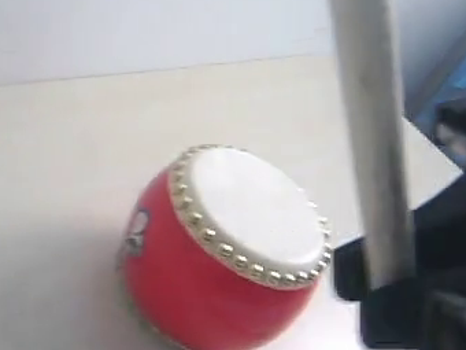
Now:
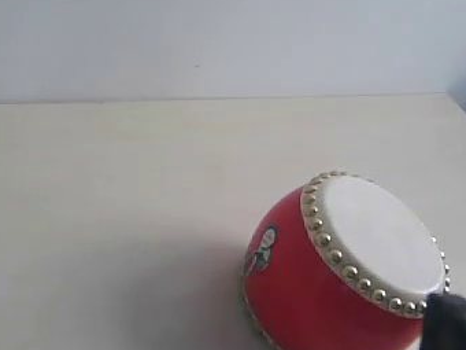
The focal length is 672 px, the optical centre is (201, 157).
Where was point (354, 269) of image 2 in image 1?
[227, 247]
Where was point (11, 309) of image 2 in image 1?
out of view
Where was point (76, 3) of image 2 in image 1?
out of view
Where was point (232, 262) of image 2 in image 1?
[109, 251]
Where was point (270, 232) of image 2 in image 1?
[141, 216]
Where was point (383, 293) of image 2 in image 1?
[258, 267]
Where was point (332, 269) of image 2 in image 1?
[204, 249]
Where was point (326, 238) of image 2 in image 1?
[196, 216]
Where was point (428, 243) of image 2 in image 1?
[306, 209]
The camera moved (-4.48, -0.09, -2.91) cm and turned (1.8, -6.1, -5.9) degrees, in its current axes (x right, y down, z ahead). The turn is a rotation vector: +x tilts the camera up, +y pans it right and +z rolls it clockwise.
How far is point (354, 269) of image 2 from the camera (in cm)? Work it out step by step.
Same point in image 1: (227, 247)
Lens distortion: small
Corrected for the turn = (227, 247) rotated by (-1.8, 6.1, 5.9) degrees = (289, 275)
Shift in x = 289 - 354 = -65 px
Pixels from centre = 289 - 201 = 88 px
Depth = (focal length * move right - pixels from centre * move ahead) / shift = (672 * (-4.48) - 88 * (-2.91)) / (-65) = (-3010.56 - (-256.08)) / (-65) = -2754.48 / (-65) = 42.4 cm
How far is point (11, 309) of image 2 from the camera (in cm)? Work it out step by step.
Same point in image 1: out of view, so can't triangulate
Depth: about 41.2 cm
